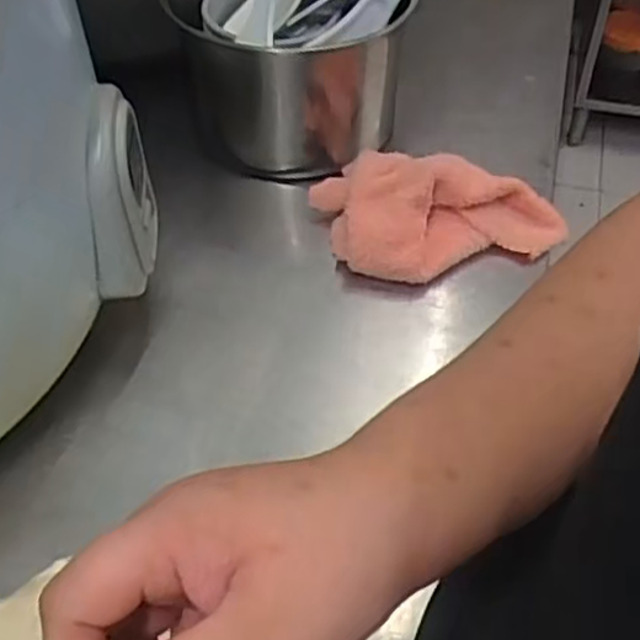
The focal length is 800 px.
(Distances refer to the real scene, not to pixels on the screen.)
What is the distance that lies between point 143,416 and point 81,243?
11.2 cm

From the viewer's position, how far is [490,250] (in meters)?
0.57

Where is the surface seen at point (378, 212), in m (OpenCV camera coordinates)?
(0.041, -0.075, 0.555)

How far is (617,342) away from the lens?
0.29m

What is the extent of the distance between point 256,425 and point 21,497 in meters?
0.14

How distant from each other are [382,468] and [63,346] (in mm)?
291

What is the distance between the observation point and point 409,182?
21.94 inches

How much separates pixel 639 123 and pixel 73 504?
177.8 cm

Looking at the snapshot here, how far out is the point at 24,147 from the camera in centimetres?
43.0

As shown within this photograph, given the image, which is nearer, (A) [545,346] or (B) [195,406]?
(A) [545,346]

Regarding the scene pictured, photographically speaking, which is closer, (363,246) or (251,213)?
(363,246)

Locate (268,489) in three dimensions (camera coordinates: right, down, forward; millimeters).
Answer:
(-16, 52, 248)

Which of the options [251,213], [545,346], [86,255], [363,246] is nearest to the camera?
[545,346]

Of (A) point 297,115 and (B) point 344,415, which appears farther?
(A) point 297,115

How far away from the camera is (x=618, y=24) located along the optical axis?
1763 millimetres

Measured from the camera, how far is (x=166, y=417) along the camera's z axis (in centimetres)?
50.2

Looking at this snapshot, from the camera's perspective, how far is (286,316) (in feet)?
1.82

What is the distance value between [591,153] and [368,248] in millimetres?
1549

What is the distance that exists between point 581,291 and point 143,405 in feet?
0.95

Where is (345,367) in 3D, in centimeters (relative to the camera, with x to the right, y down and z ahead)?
(1.7, 3.1, 52.4)

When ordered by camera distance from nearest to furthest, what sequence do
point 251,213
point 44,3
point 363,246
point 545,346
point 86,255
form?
point 545,346 < point 44,3 < point 86,255 < point 363,246 < point 251,213

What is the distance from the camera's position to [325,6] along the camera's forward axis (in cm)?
63.1

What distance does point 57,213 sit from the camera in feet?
1.49
